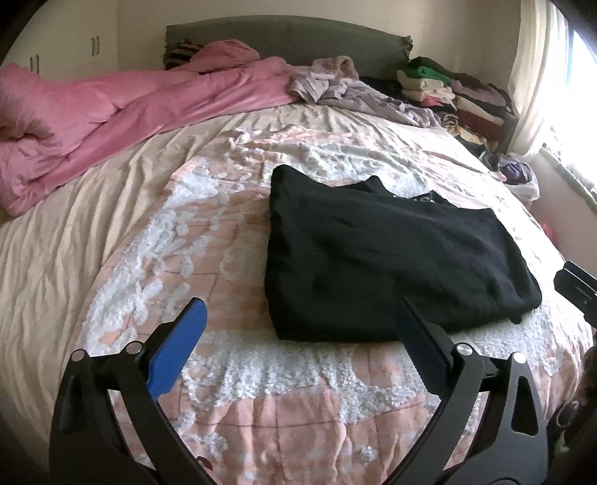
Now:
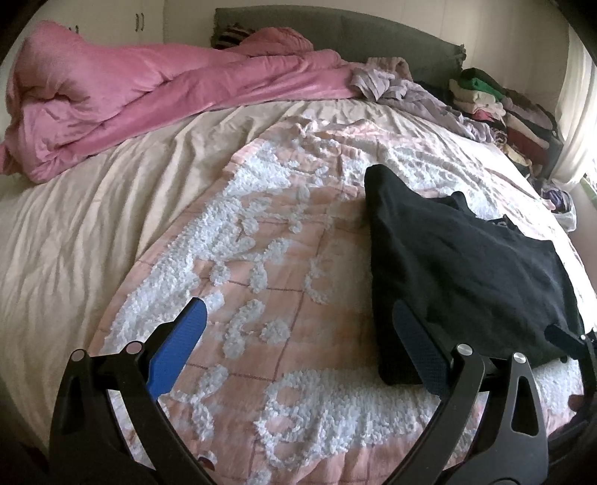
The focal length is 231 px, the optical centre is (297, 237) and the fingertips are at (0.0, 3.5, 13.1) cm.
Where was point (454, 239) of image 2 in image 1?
[352, 217]
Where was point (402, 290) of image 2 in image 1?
[288, 264]
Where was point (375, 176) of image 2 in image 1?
[277, 176]
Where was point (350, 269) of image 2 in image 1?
[257, 254]
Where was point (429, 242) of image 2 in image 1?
[323, 223]
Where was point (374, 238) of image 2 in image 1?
[272, 227]
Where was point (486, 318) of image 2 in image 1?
[384, 283]
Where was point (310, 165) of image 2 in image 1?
[236, 174]
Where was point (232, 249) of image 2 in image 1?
[168, 249]
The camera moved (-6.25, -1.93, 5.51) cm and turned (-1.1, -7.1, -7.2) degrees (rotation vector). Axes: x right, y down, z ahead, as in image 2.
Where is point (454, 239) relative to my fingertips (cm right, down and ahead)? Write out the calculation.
Same point in image 1: (352, 217)
Lens distortion: too large to triangulate
Estimated depth ≈ 19.9 cm
Right of the camera ≈ 16.3 cm
Down from the camera ≈ 0.2 cm
Offset = (right, down, depth) − fingertips = (16.3, 0.2, 19.9) − (0.0, 3.5, 13.1) = (16.3, -3.3, 6.8) cm
If I closed now, would that point be between the fingertips? no
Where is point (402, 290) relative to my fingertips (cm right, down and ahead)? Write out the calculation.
Same point in image 1: (288, 264)
Lens distortion: too large to triangulate
Estimated depth ≈ 15.2 cm
Right of the camera ≈ 7.6 cm
Down from the camera ≈ 3.8 cm
Offset = (right, down, depth) − fingertips = (7.6, 3.8, 15.2) − (0.0, 3.5, 13.1) = (7.6, 0.3, 2.1) cm
If I closed now, would that point be between the fingertips? no
